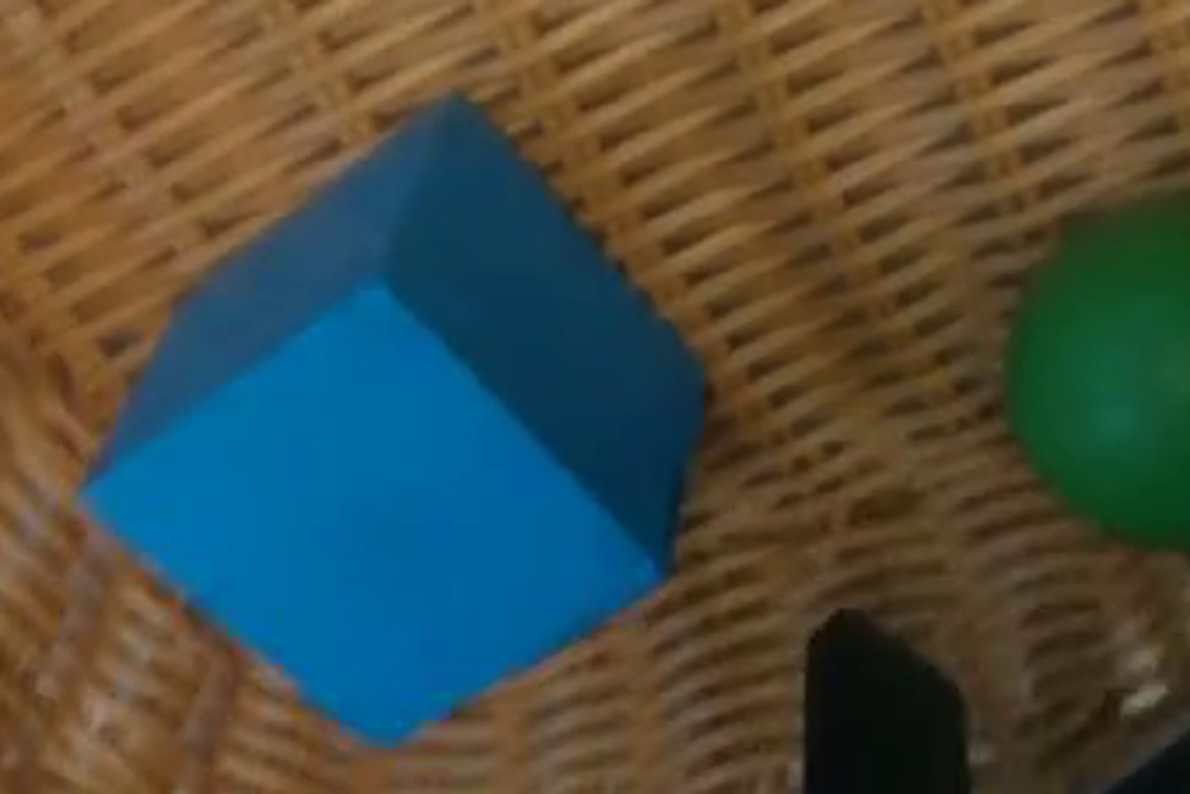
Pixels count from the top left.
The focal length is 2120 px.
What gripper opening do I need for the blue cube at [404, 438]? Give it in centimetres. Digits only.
6.7
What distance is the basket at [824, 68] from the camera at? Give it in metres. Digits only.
0.268
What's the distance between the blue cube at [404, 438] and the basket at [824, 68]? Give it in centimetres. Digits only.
7.3
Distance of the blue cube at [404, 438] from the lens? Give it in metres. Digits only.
0.243
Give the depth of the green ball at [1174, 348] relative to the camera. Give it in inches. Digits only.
10.0
